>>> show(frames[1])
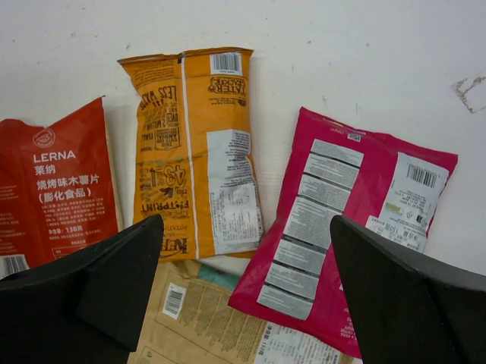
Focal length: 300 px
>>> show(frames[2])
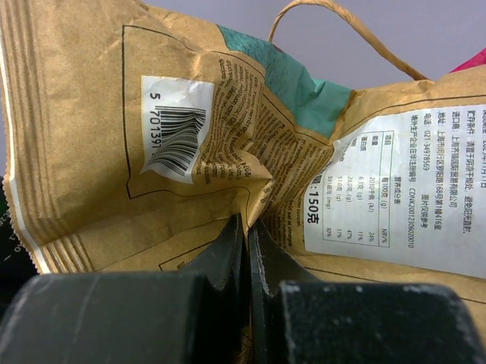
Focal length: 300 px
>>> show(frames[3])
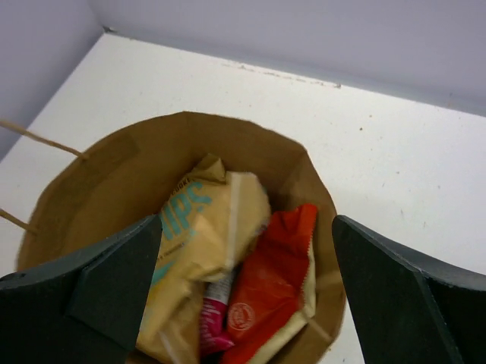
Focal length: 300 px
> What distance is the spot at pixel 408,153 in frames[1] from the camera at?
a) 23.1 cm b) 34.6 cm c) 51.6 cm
b
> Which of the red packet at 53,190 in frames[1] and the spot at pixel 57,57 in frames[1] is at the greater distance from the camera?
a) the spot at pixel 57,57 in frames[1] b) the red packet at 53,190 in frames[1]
a
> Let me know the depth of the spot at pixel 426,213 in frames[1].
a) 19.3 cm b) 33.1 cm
b
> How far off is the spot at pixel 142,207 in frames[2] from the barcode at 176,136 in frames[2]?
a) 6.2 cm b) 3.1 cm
b
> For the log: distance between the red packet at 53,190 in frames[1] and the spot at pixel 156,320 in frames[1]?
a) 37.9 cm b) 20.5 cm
b
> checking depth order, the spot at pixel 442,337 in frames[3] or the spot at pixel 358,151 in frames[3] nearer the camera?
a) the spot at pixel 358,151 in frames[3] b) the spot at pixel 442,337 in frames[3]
b
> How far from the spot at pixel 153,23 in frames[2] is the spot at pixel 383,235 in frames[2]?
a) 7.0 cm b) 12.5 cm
b
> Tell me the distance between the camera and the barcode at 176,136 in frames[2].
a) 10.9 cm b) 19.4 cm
a
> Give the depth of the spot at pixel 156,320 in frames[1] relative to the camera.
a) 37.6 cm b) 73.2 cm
a
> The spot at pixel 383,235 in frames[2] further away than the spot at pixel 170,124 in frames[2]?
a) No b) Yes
b
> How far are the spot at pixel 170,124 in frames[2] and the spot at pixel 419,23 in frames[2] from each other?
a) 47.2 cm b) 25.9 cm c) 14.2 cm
a
